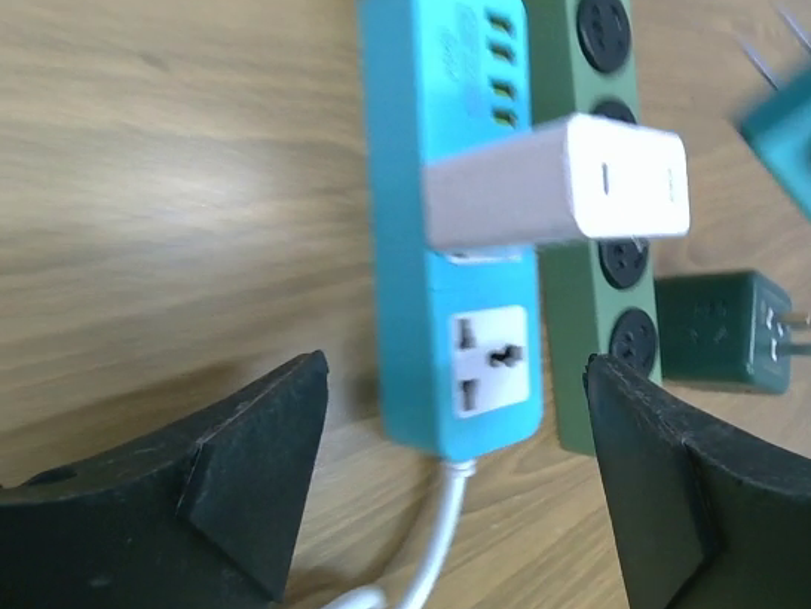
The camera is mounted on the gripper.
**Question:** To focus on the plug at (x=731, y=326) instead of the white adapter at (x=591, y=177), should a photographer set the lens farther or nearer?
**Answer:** Farther.

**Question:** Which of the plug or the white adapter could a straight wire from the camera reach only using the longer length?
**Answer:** The plug.

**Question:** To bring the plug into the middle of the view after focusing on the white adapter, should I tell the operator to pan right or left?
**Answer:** Right.

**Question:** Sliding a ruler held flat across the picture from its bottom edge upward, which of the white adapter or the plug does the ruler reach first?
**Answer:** The plug.

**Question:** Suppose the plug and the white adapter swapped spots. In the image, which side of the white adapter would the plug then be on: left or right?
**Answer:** Left.

